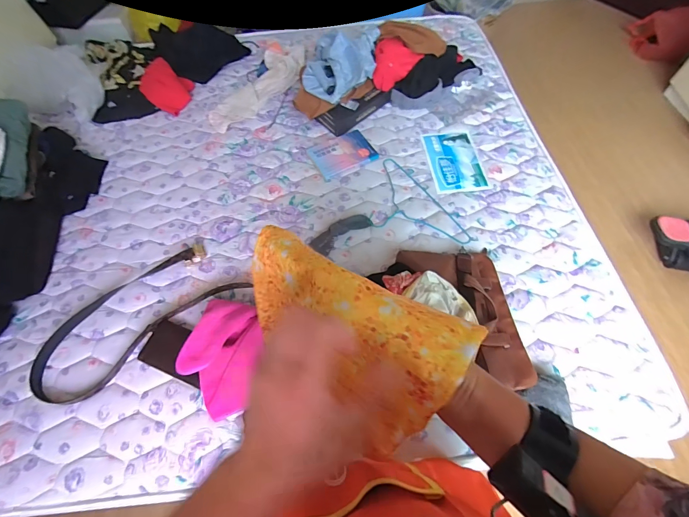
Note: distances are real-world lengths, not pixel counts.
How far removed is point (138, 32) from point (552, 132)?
7.248 feet

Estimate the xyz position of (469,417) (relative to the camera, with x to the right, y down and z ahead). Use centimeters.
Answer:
(10.3, 13.2, 27.4)

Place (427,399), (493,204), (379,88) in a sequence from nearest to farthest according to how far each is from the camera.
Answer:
1. (427,399)
2. (493,204)
3. (379,88)

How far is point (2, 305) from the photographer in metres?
0.842

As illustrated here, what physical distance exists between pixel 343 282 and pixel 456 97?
1193mm

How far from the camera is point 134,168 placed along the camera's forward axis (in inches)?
44.17

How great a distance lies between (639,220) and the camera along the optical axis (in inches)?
61.02

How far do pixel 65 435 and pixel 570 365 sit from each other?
1.169 meters

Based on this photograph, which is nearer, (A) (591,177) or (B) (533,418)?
(B) (533,418)

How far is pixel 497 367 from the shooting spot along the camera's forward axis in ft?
2.379

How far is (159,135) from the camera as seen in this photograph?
47.10 inches

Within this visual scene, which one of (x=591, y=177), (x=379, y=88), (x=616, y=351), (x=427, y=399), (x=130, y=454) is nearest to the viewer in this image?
(x=427, y=399)

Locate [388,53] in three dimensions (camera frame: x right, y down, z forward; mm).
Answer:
(148, -690, 1115)

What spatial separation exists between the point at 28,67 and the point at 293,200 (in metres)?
1.095

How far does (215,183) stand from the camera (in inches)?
42.60

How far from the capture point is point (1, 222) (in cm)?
85.1

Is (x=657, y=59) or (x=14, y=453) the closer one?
(x=14, y=453)

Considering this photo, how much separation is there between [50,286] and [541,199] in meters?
1.449

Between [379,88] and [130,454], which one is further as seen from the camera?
[379,88]

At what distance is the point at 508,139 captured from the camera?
113.3cm

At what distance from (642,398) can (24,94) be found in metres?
2.071

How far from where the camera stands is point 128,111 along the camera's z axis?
1.255 meters

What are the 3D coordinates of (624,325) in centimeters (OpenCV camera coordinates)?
(69.1, 16.6, 81.7)
